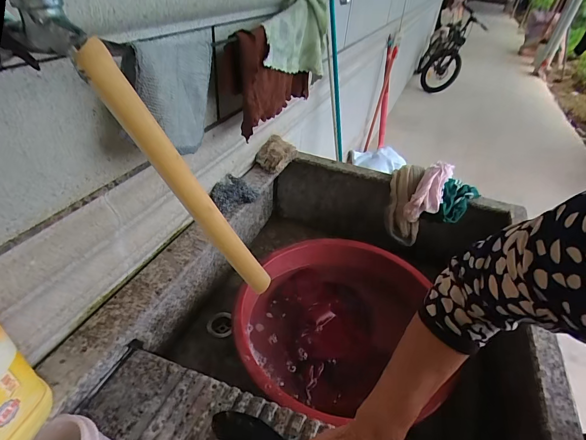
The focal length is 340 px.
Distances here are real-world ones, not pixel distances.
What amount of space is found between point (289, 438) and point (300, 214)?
58.9cm

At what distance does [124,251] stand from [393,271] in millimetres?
496

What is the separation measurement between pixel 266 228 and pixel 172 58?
1.964ft

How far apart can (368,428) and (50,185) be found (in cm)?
41.9

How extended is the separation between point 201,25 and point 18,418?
1.631 feet

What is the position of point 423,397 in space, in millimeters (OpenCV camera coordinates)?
(136, 186, 353)

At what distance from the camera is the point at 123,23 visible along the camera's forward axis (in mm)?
357

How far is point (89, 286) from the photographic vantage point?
0.432m

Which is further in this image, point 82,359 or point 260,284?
point 82,359

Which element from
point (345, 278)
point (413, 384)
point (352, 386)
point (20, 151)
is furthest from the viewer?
point (345, 278)

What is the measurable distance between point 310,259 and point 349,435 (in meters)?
0.387

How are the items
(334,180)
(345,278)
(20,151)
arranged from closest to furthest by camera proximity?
(20,151) < (345,278) < (334,180)

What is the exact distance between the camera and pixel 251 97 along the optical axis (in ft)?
1.742

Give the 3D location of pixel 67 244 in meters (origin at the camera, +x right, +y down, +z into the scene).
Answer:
(-0.252, 0.027, 0.376)

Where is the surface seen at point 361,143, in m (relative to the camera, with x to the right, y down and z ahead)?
(0.448, -0.496, 2.195)

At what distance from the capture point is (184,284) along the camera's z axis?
62.7 centimetres

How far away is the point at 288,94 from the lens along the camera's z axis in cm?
69.5

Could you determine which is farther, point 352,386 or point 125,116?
point 352,386

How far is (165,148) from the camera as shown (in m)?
0.251

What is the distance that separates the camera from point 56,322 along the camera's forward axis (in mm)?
401

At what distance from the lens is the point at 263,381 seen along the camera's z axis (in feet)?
1.579

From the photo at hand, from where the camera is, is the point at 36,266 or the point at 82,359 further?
the point at 82,359

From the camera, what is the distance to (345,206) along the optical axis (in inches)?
33.85
